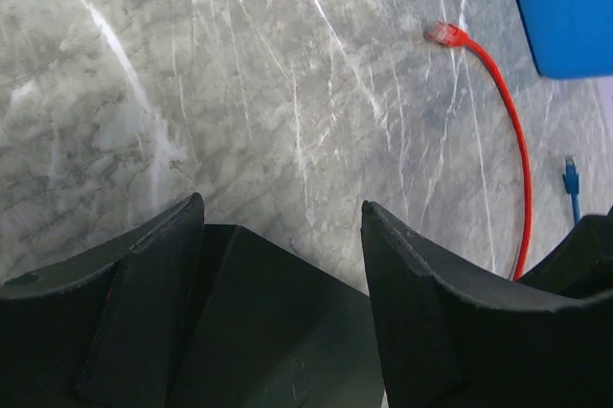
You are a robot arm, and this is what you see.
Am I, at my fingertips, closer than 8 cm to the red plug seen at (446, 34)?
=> no
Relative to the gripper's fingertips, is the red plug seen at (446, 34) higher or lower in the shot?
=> higher
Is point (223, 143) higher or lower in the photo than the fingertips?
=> higher
